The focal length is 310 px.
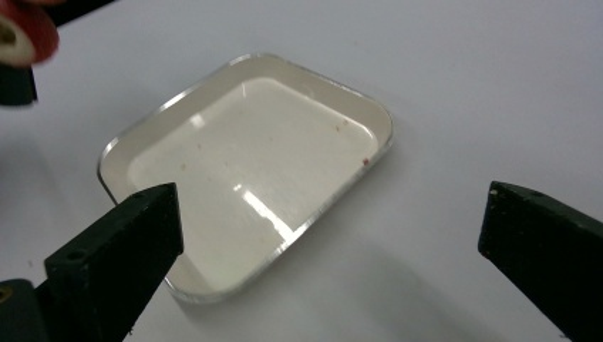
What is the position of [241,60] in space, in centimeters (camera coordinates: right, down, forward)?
(-4.8, -8.8, 24.6)

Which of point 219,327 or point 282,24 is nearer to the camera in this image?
point 219,327

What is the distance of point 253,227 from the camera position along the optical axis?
168 millimetres

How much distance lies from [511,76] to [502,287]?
14.6cm

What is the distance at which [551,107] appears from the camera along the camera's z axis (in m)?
0.18

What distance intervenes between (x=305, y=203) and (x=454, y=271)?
79 mm

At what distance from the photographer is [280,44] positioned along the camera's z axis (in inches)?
11.26

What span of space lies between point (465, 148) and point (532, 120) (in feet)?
0.15

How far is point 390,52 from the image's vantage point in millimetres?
247

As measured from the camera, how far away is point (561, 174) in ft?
0.51

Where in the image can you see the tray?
(356, 171)

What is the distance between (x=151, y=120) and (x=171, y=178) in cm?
5.1

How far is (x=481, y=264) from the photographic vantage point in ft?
0.45

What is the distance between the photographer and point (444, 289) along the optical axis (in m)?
0.13

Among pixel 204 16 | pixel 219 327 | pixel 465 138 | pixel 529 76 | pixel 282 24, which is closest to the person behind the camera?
pixel 219 327

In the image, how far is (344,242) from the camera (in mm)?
156

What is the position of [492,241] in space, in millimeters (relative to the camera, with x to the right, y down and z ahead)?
(52, 19, 84)

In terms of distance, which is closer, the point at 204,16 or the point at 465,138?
the point at 465,138
